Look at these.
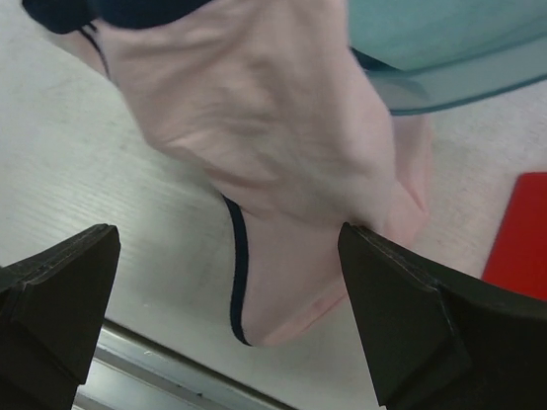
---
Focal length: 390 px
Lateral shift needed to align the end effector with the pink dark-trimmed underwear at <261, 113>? right 13 mm
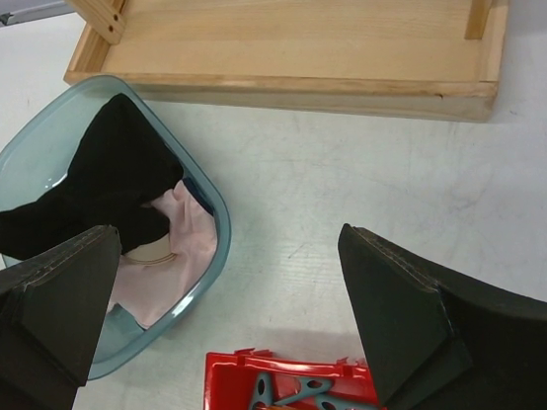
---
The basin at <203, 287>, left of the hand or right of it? left
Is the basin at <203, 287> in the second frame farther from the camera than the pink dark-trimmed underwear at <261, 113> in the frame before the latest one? yes
